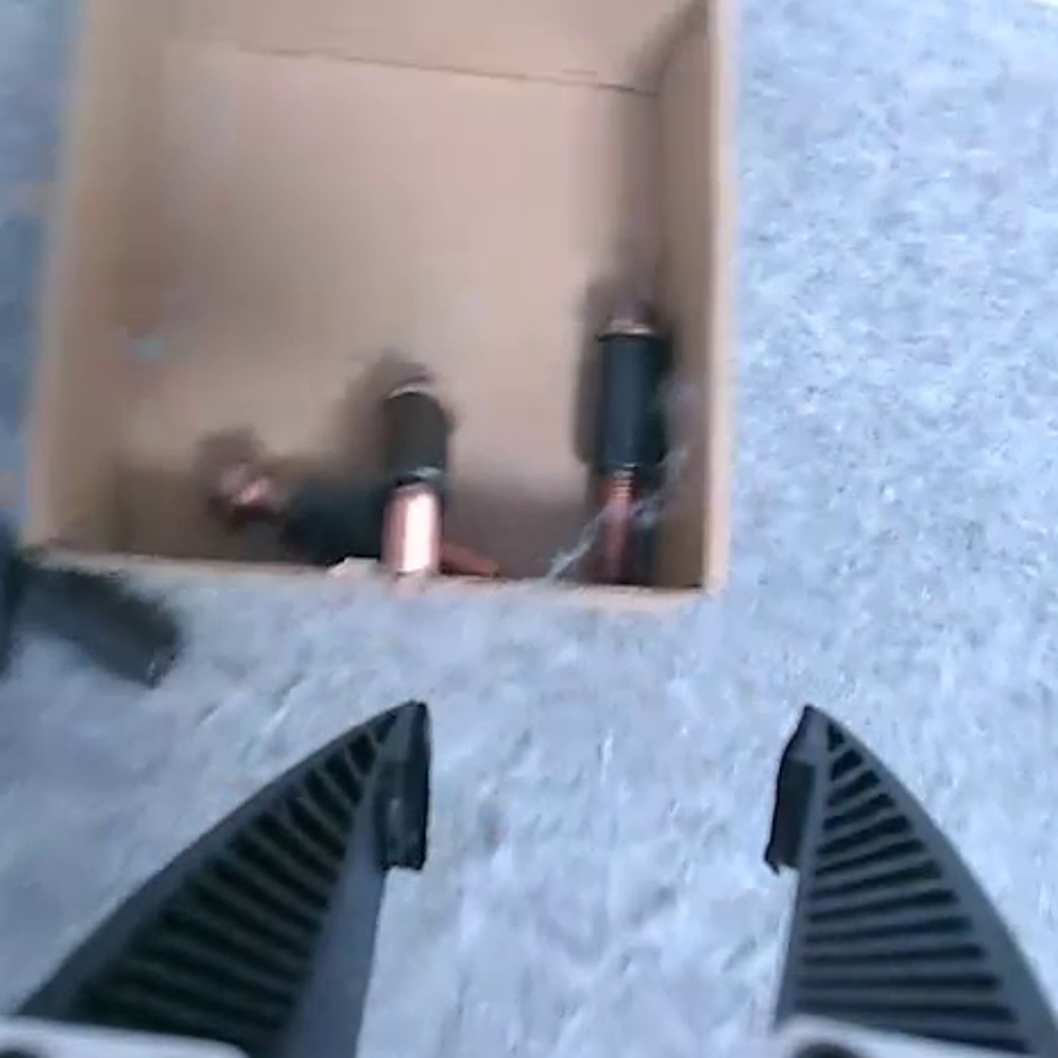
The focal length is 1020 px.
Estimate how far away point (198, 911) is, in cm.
8.6
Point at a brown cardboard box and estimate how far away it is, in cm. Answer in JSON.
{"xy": [311, 186], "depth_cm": 28.2}
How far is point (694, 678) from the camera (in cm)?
27.6
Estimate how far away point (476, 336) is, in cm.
28.2
